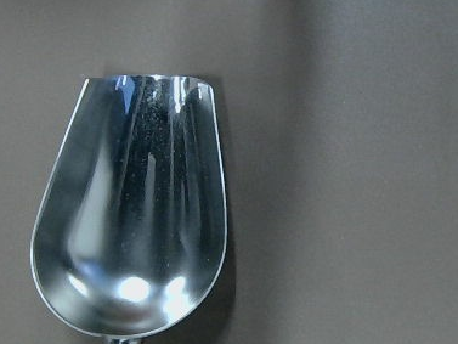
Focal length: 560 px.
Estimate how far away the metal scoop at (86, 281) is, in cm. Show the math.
Real size ≈ 8.0 cm
Endpoints: (31, 263), (186, 314)
Size in pixels = √((186 - 31)² + (314 - 263)²) = 163 px
Depth = focal length × real size / size in pixels = 560 × 8.0 / 163 = 27.5 cm
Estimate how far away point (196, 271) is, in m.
0.29
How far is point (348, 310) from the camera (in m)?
0.32
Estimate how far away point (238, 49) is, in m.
0.32
